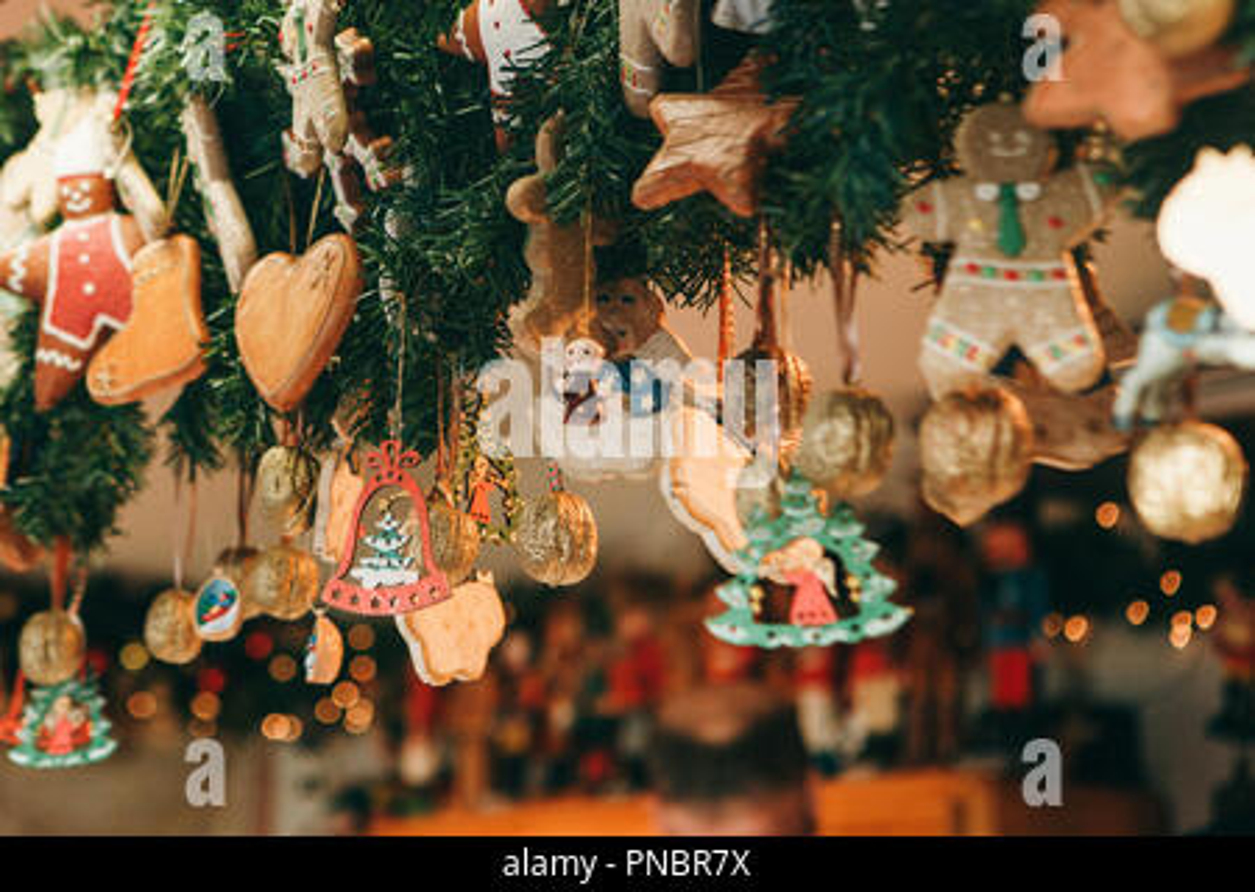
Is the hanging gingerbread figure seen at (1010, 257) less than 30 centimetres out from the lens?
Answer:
No.
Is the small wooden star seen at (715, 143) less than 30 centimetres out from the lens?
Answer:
No.
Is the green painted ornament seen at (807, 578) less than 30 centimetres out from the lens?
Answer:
No.
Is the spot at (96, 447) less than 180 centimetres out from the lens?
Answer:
Yes.
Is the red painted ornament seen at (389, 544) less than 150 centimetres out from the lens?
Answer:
Yes.
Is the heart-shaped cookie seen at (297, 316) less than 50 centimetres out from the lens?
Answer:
No.
